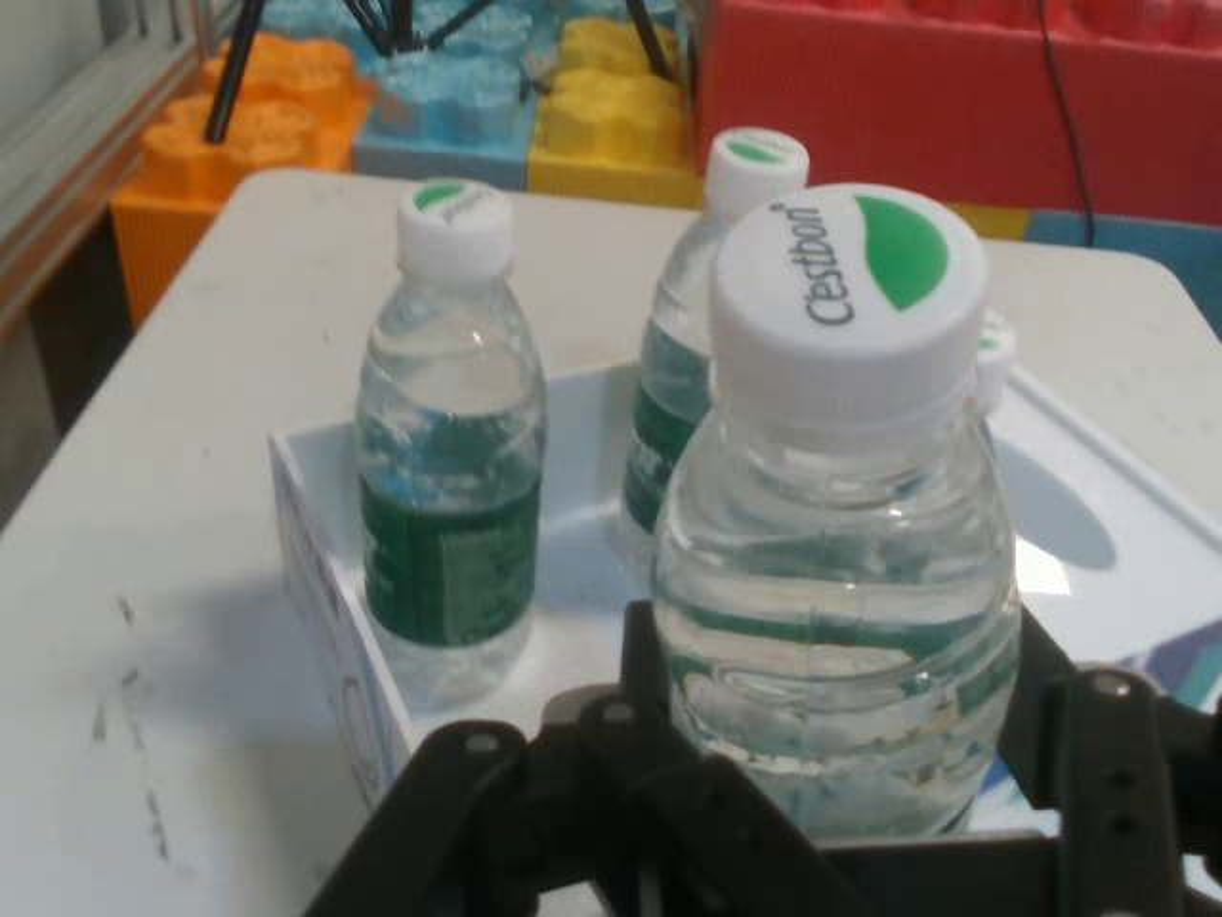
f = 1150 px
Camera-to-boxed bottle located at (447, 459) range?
13.6 in
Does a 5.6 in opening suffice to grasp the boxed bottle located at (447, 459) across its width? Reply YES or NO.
YES
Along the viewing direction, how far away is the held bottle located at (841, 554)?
5.7 in
